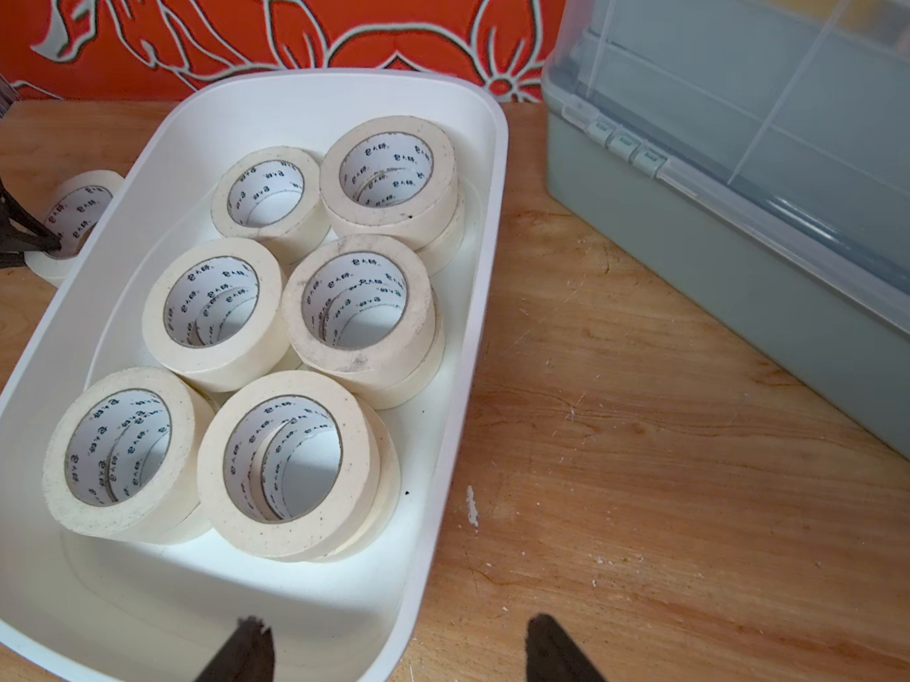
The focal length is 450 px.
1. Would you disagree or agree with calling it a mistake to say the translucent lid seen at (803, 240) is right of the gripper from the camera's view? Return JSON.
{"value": "disagree"}
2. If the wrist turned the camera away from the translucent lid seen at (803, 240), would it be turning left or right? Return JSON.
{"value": "left"}
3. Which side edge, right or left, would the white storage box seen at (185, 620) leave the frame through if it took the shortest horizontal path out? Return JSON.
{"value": "left"}
